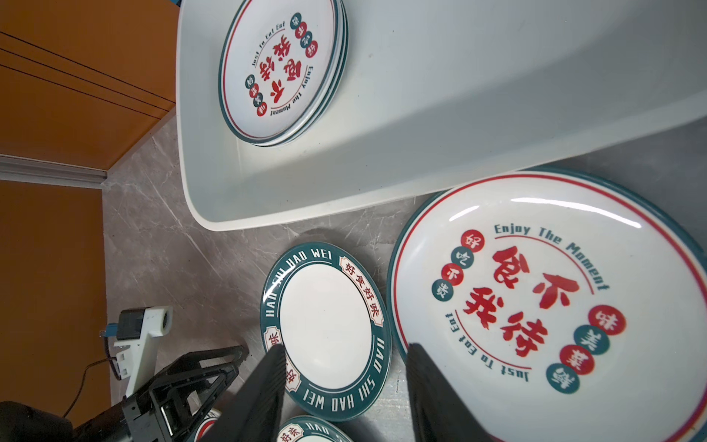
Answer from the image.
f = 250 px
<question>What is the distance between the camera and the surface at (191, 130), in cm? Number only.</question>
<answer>31.0</answer>
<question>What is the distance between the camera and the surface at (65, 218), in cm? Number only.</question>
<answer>62.1</answer>
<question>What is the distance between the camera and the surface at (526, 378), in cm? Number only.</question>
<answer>19.9</answer>
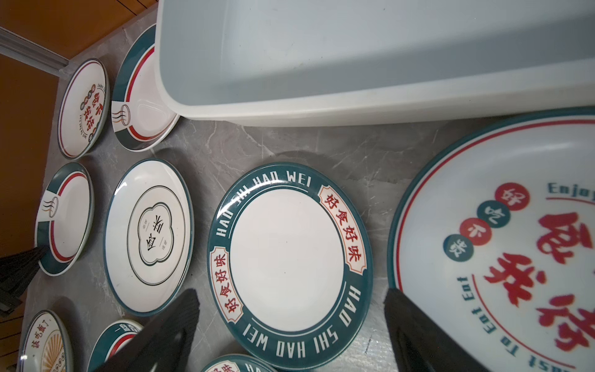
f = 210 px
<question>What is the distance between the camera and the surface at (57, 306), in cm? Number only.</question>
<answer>42.1</answer>
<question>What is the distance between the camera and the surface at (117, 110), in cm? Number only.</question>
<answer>37.1</answer>
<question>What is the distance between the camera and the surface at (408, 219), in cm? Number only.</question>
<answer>15.9</answer>
